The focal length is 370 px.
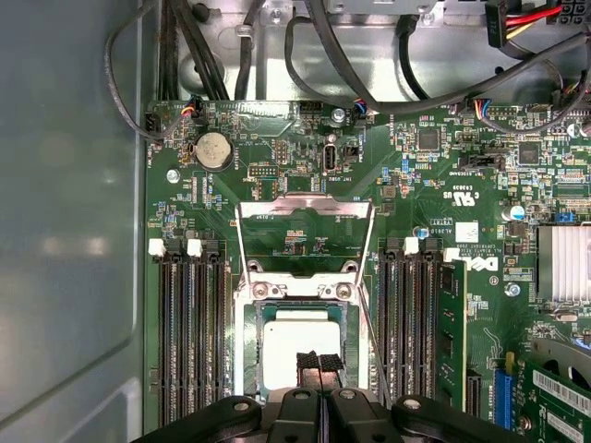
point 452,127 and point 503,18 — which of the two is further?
point 452,127

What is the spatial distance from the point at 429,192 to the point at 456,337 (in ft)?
0.26

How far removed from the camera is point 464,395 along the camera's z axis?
0.17m

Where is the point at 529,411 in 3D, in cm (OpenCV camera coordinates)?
(11.8, 9.3, 18.2)

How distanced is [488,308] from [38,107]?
23.5 cm

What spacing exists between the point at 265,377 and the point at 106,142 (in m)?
0.15

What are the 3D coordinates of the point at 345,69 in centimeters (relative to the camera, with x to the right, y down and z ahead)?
(2.2, -6.9, 16.1)

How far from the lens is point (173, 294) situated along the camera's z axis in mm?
208

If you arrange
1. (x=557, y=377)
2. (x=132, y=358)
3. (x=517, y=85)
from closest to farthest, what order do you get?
(x=557, y=377)
(x=132, y=358)
(x=517, y=85)

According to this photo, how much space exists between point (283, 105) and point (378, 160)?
0.06m

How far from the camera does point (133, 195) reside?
0.662 ft

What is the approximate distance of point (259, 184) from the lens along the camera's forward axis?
0.21 metres

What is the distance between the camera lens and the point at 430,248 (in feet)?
0.64

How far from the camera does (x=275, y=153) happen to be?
8.25 inches

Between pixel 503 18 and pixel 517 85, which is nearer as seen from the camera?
pixel 503 18

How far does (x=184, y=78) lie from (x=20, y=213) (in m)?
0.14

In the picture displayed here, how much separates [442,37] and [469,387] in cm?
20.7

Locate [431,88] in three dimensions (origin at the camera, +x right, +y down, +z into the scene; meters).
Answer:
(0.084, -0.085, 0.223)

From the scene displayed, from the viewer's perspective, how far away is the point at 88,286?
0.521 feet

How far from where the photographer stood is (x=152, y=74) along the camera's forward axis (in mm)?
219

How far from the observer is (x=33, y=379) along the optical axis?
12.5 cm

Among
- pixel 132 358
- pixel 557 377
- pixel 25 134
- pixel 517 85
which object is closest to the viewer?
pixel 25 134
